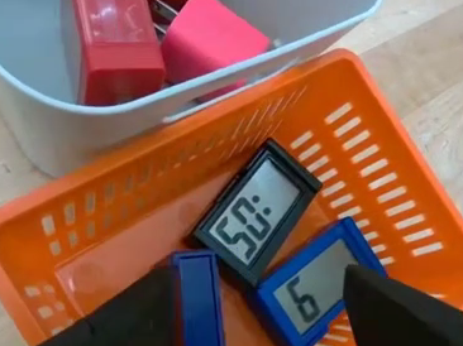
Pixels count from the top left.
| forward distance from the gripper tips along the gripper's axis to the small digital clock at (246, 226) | 7.3 cm |
